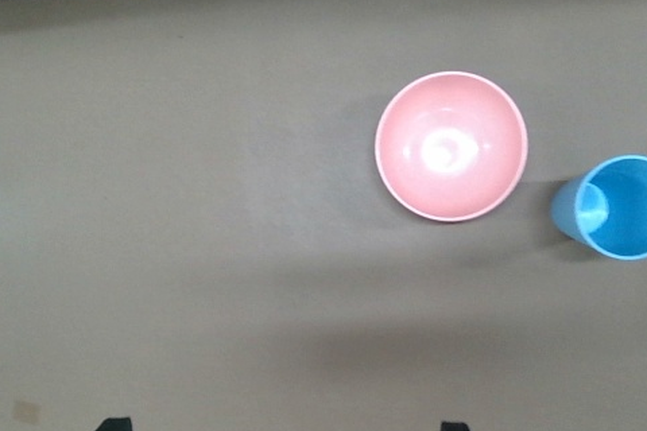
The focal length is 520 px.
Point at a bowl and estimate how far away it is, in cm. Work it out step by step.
Location: (452, 143)
Opposite edges: (397, 199), (504, 93)
Size in the image = √((504 - 397)² + (199 - 93)²) = 151 px
Physical size ≈ 13.4 cm
Distance = focal length × physical size / size in the image = 520 × 13.4 / 151 = 46.1 cm
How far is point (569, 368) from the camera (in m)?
0.525
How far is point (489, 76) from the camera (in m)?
0.517
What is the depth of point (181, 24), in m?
0.545
